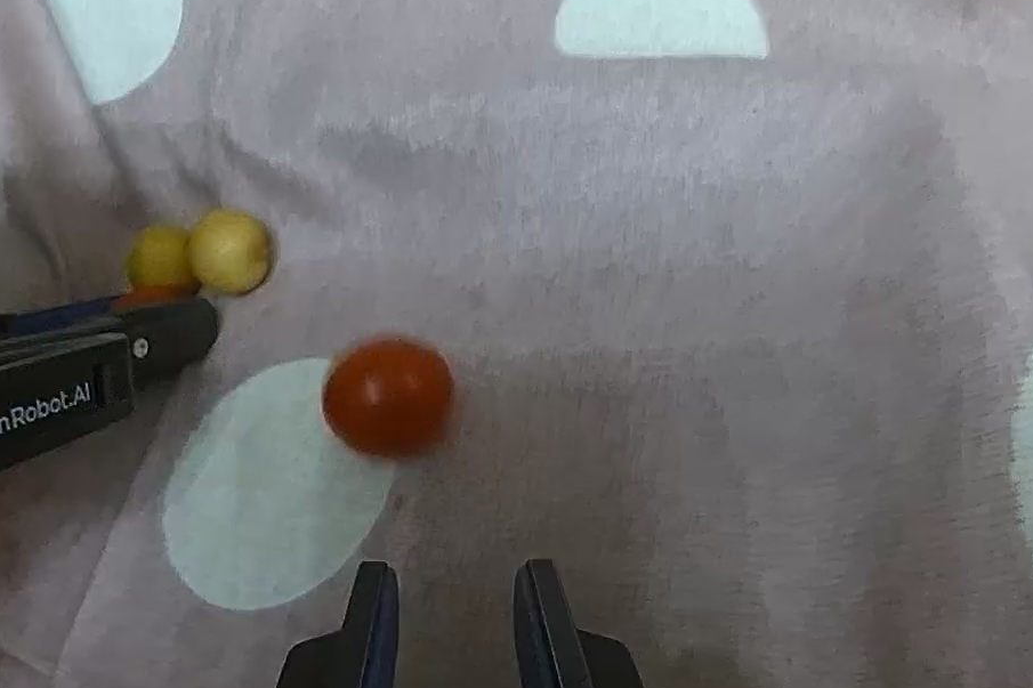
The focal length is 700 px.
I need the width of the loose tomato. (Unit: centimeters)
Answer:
3.1 centimetres.
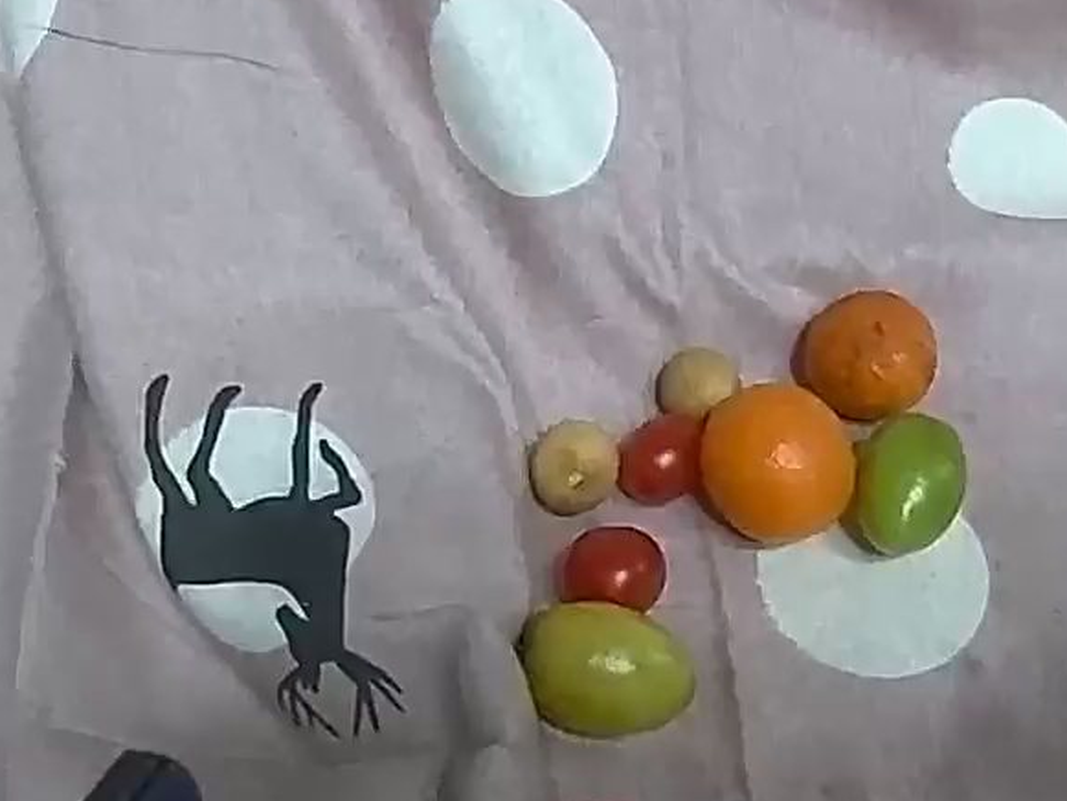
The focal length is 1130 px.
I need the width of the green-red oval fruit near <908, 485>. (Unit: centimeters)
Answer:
3.3 centimetres.
